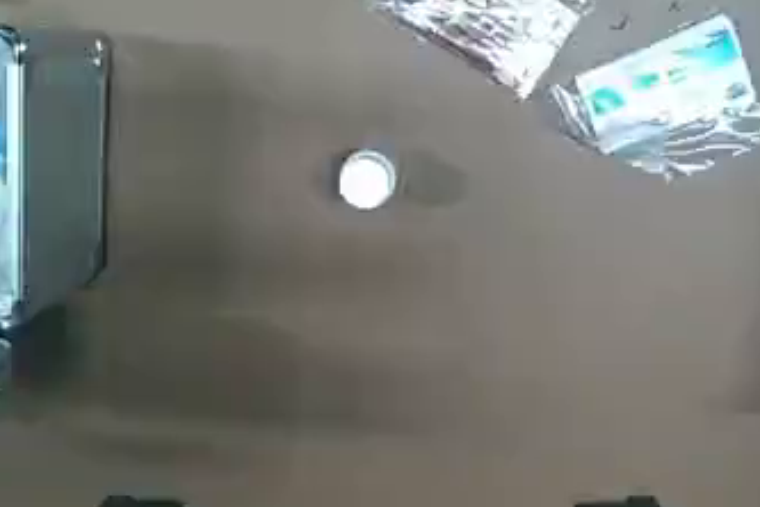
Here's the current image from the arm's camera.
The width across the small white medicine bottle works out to 1.3 in.
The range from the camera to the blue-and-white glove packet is 21.6 in.
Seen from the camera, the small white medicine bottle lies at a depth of 20.0 in.
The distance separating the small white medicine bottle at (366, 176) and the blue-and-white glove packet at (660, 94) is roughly 7.6 in.
